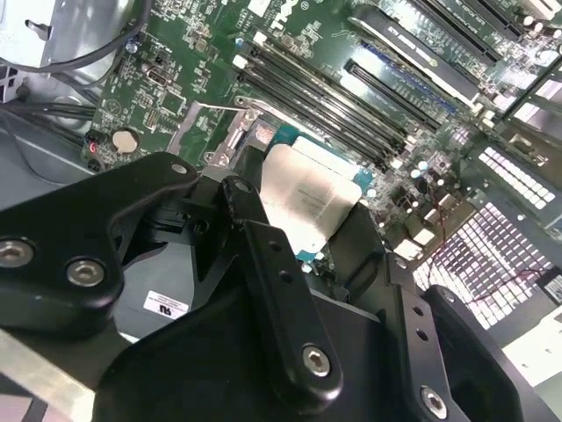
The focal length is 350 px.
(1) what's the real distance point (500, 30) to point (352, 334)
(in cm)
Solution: Looks like 27.2 cm.
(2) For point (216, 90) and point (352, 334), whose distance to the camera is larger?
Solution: It would be point (216, 90).
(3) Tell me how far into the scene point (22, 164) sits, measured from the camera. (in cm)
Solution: The depth is 27.0 cm.
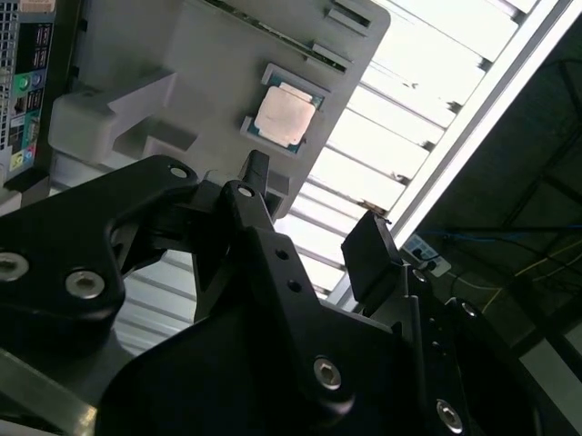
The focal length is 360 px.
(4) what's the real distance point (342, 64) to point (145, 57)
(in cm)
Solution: Looks like 16.1 cm.
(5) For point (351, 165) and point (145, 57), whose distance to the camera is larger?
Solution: It would be point (351, 165).
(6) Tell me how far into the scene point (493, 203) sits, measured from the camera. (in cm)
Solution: The depth is 125.1 cm.
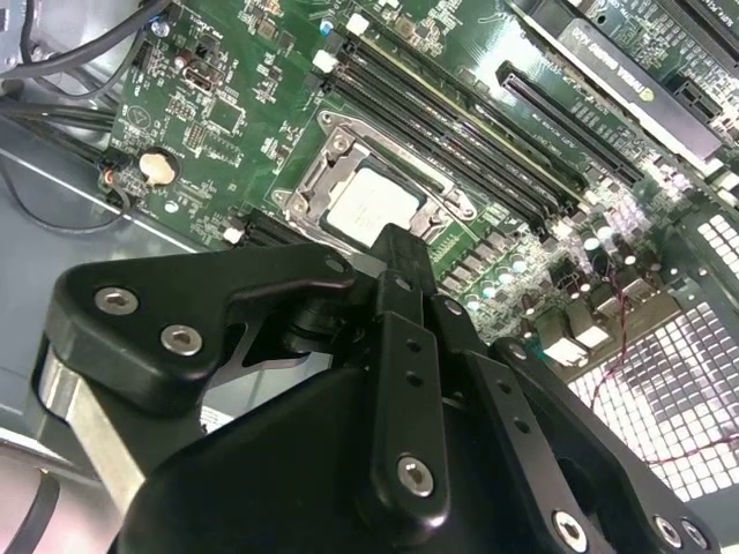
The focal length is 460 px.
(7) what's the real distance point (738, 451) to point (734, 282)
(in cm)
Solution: Looks like 7.5 cm.
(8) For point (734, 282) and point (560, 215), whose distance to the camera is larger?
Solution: It would be point (560, 215).
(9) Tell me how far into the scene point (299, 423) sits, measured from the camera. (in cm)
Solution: The depth is 7.1 cm.
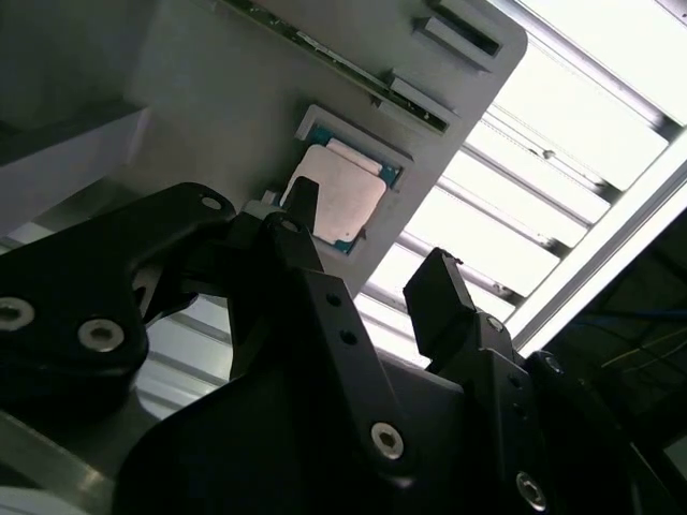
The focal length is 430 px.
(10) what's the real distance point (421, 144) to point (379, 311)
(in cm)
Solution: Looks like 10.8 cm.
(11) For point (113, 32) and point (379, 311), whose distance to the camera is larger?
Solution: It would be point (379, 311).
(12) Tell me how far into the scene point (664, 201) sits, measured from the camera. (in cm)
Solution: The depth is 23.0 cm.
